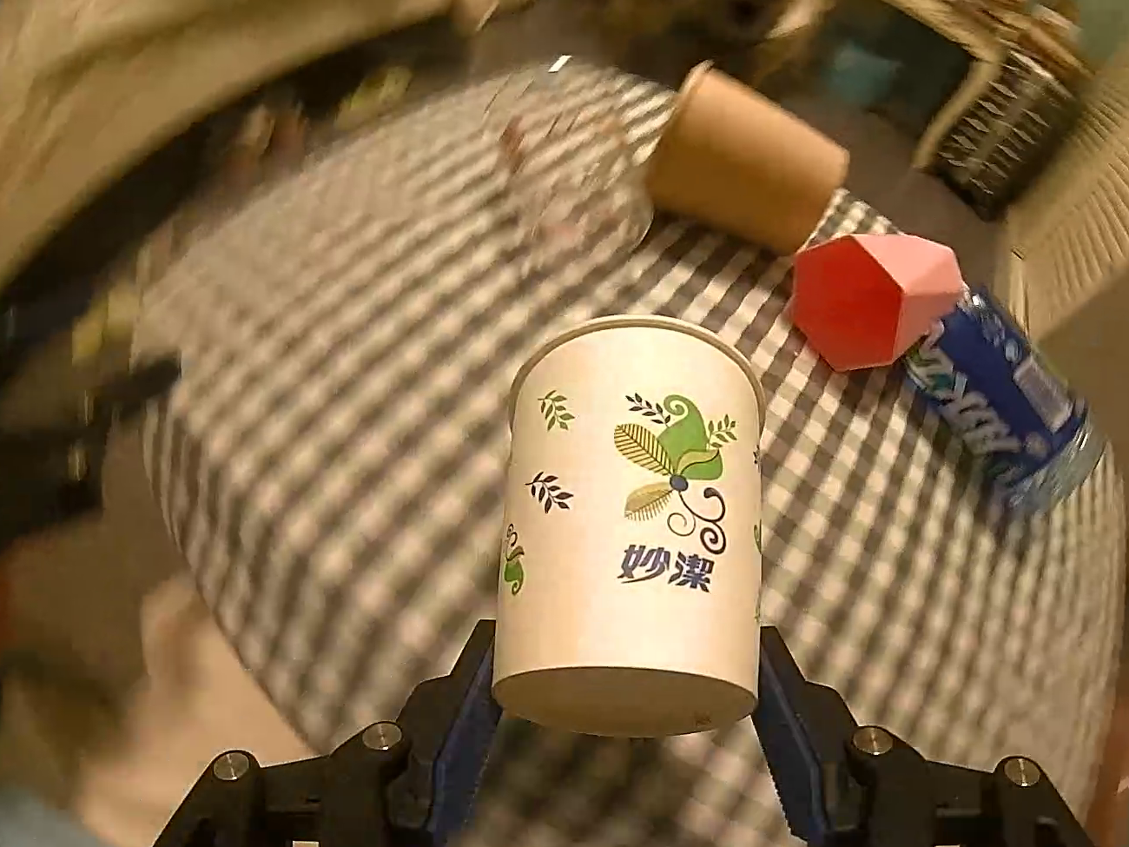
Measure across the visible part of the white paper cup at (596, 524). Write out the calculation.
True size ≈ 5.0 cm
Endpoints: (504, 521), (759, 530)
Size in pixels = √((759 − 504)² + (530 − 521)²) = 255 px
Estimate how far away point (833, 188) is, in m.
0.21
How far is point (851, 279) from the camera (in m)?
0.21
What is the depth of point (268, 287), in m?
0.19
